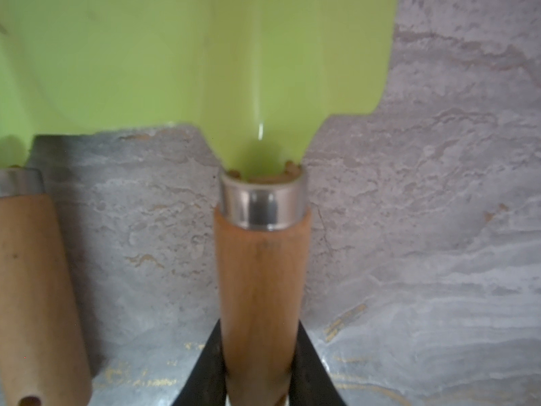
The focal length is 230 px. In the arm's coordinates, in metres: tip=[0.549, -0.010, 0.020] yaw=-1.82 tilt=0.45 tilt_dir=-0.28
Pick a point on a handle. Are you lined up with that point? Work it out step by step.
Handle: at (10, 227)
Where the gripper would land: (261, 326)
Offset right in the image ≈ -0.080 m
Offset up in the image ≈ 0.043 m
Image right, in the arm's axes = (cos(yaw), sin(yaw)) = (cos(-1.82), sin(-1.82)) = (-0.247, -0.969)
Image up, in the arm's axes = (-sin(yaw), cos(yaw)) = (0.969, -0.247)
Move = offset right × image right + offset up × image up = -0.080 × (-0.247, -0.969) + 0.043 × (0.969, -0.247) = (0.061, 0.067) m
Goal = tip + move = (0.549, -0.010) + (0.061, 0.067) = (0.610, 0.057) m
Distance to move = √(0.061² + 0.067²) = 0.091 m
Lined up (within 0.02 m)? 0.091 ≥ 0.02, so no
